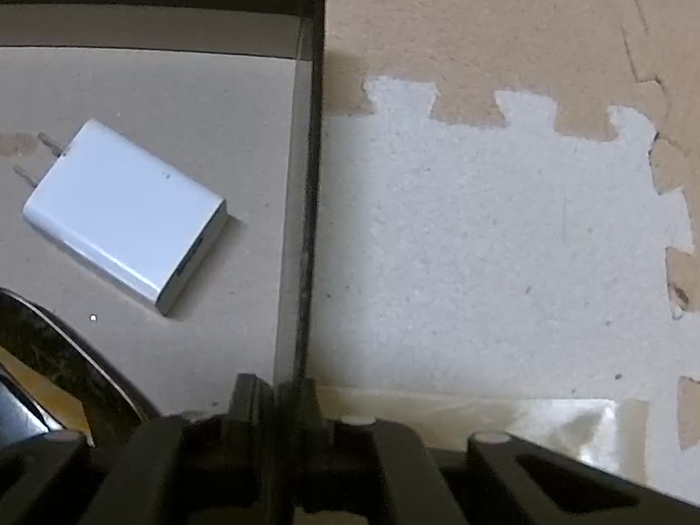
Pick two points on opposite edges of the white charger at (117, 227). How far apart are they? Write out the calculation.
Actual size: about 3.4 cm
Endpoints: (91, 269), (161, 160)
Size in the image = sqrt((161 - 91)^2 + (269 - 160)^2) = 130 px
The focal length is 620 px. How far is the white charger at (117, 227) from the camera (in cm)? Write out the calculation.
Distance = focal length * actual size / size in the image = 620 * 3.4 / 130 = 16.2 cm
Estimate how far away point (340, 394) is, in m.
0.17
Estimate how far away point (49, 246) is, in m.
0.18
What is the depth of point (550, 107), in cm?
20.5
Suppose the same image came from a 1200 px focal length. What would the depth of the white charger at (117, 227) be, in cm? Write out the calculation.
Distance = focal length * actual size / size in the image = 1200 * 3.4 / 130 = 31.4 cm
